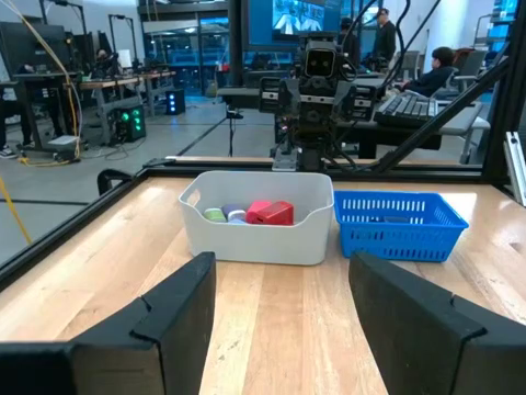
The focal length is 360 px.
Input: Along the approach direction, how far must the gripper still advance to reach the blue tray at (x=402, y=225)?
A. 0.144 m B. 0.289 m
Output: B. 0.289 m
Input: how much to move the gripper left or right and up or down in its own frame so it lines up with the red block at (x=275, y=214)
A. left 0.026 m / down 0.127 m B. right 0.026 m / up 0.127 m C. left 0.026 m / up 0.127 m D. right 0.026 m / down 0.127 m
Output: D. right 0.026 m / down 0.127 m
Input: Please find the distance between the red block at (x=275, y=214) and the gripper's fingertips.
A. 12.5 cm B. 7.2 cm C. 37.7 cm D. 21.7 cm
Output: C. 37.7 cm
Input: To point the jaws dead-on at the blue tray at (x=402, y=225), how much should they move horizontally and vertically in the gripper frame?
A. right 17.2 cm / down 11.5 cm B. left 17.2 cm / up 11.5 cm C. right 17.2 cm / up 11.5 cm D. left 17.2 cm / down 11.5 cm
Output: A. right 17.2 cm / down 11.5 cm
